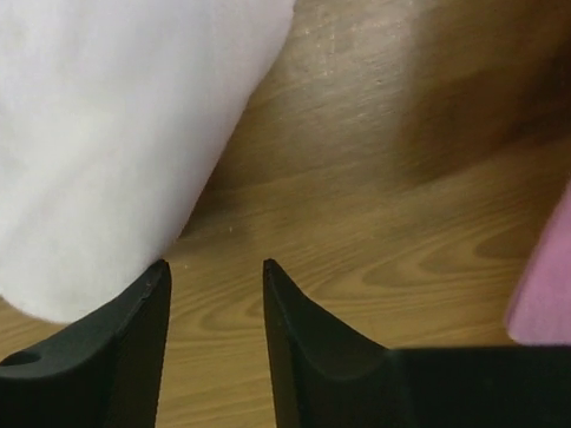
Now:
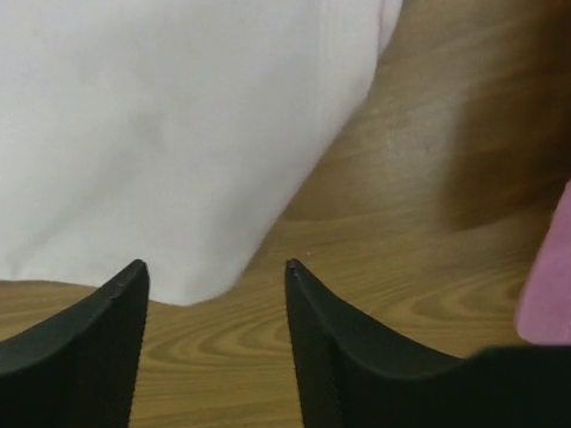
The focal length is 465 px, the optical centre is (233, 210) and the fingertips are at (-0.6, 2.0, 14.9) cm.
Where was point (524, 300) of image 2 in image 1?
[522, 297]
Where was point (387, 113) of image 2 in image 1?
[322, 32]
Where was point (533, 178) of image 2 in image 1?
[520, 110]
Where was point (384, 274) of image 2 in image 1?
[328, 243]
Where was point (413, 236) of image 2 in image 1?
[363, 196]
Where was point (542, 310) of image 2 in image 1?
[549, 312]
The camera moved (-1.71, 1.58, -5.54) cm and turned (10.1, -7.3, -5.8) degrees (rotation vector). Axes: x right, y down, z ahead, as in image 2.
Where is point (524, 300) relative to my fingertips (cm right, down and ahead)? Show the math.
In image 1: (522, 297)
Lens distortion: small
Without the rotation = (522, 297) rotated by (-10.1, 7.3, 5.8) degrees = (616, 437)
Disparity in y = 437 - 300 = 137 px
Pixels from centre = 437 - 210 = 227 px
Depth = (focal length * move down - pixels from centre * move ahead) / disparity = (465 * 1.58 - 227 * (-5.54)) / 137 = (734.7 - (-1257.58)) / 137 = 1992.28 / 137 = 14.5 cm
Right of the camera ~ 9.2 cm
Down from the camera ~ 2.9 cm
From the fingertips = (right, down, depth) - fingertips = (9.2, 2.9, 14.5) - (-0.6, 2.0, 14.9) = (9.8, 0.9, -0.4) cm
Is that point where the fingertips would close? no
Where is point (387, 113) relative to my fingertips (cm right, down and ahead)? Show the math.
In image 1: (322, 32)
Lens distortion: small
Without the rotation = (322, 32) rotated by (-10.1, 7.3, 5.8) degrees = (393, 129)
Disparity in y = 129 - 113 = 16 px
Pixels from centre = 129 - 210 = -81 px
Depth = (focal length * move down - pixels from centre * move ahead) / disparity = (465 * 1.58 - (-81) * (-5.54)) / 16 = (734.7 - 448.74) / 16 = 285.96 / 16 = 17.9 cm
Right of the camera = (x - centre x) * depth / focal length = (387 - 233) * 17.9 / 465 = 5.9 cm
Down from the camera = (y - centre y) * depth / focal length = (113 - 210) * 17.9 / 465 = -3.7 cm
From the fingertips = (right, down, depth) - fingertips = (5.9, -3.7, 17.9) - (-0.6, 2.0, 14.9) = (6.5, -5.7, 3.0) cm
Is that point where the fingertips would close? no
